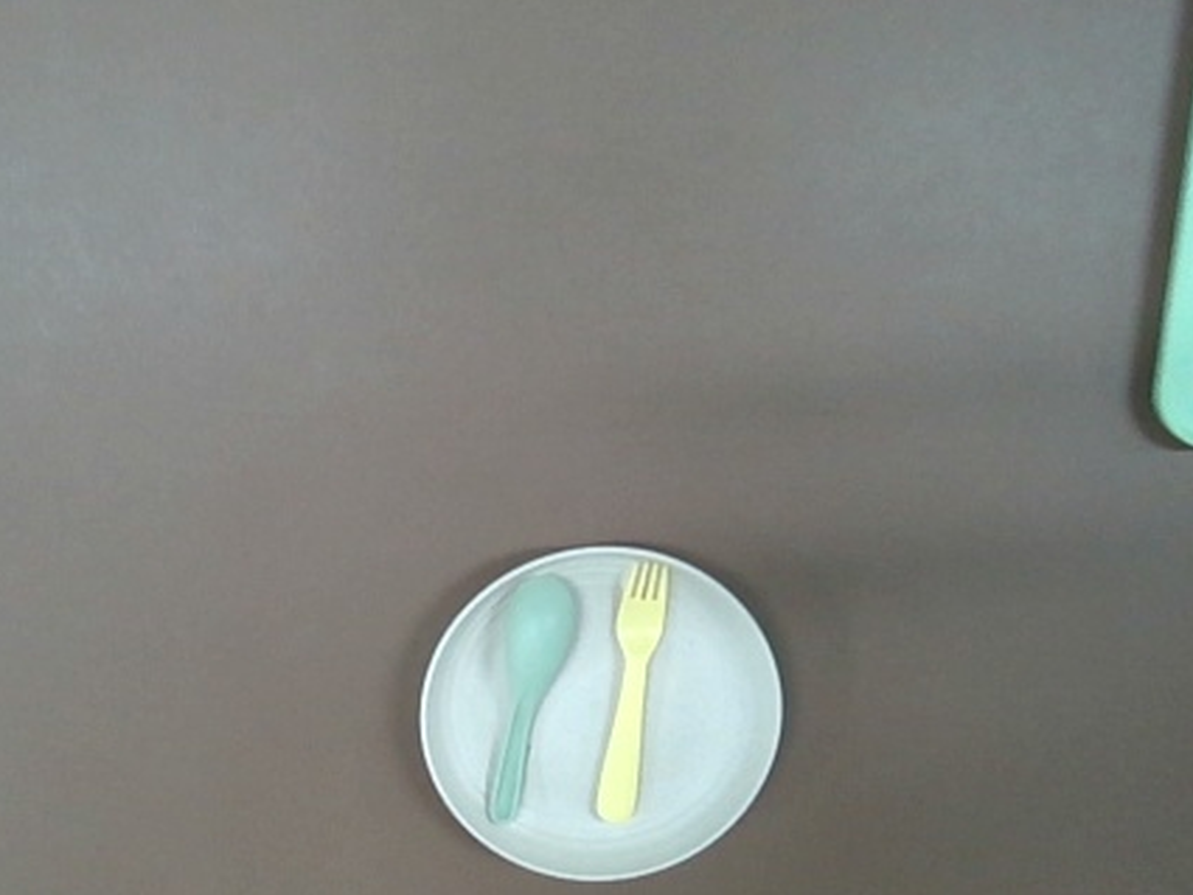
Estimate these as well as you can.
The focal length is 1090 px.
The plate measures 0.205 meters across.
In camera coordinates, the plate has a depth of 0.624 meters.
